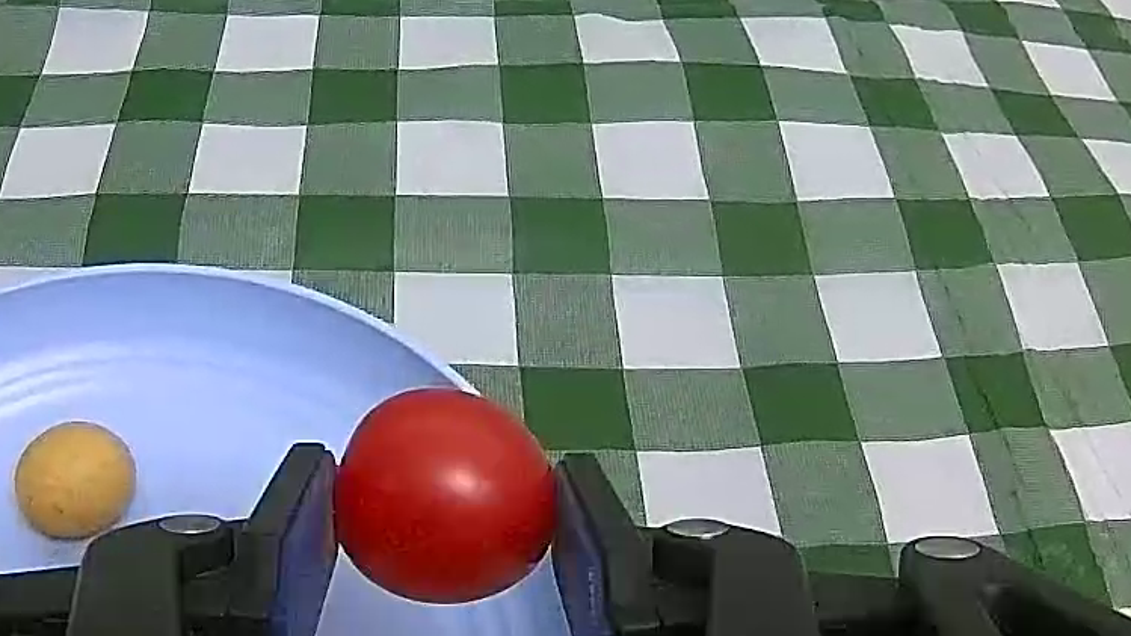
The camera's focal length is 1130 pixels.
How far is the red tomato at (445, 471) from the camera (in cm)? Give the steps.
Actual size ≈ 2.8 cm
Endpoints: (445, 389), (445, 603)
Apparent size = 603 − 389 = 214 px
Depth = focal length × actual size ÷ apparent size = 1130 × 2.8 ÷ 214 = 14.8 cm
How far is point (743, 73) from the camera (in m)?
0.385
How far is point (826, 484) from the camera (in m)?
0.278
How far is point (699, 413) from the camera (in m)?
0.295
